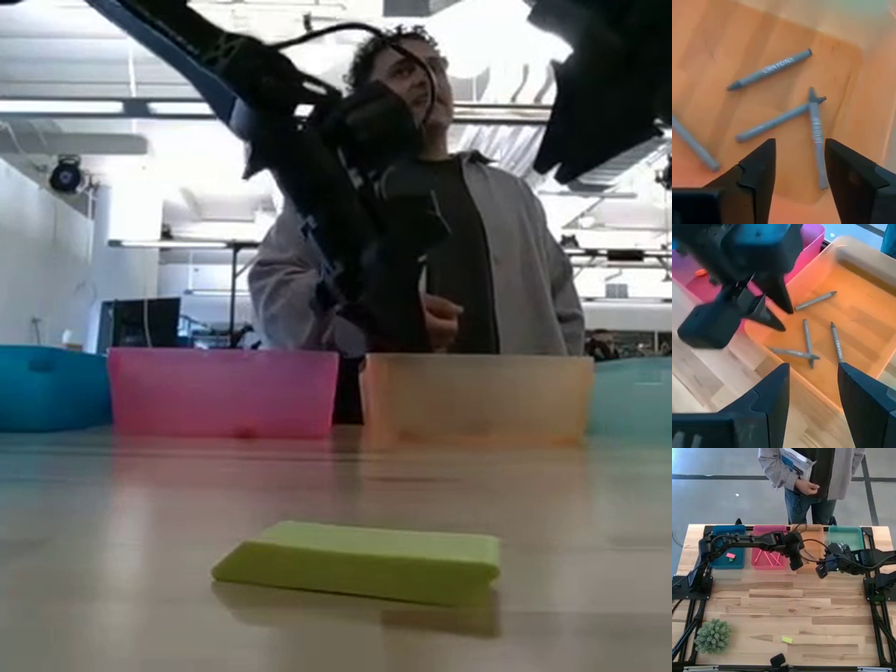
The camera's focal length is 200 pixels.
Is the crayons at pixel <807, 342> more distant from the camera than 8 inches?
Yes.
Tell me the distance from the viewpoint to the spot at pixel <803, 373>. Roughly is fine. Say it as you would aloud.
Thirteen inches.
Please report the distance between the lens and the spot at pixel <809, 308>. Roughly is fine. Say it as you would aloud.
Fifteen inches.
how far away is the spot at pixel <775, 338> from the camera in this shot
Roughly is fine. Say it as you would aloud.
Fourteen inches.
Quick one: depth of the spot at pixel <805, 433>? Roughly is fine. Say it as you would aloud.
Eleven inches.
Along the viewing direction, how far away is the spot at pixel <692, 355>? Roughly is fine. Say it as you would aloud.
Fourteen inches.
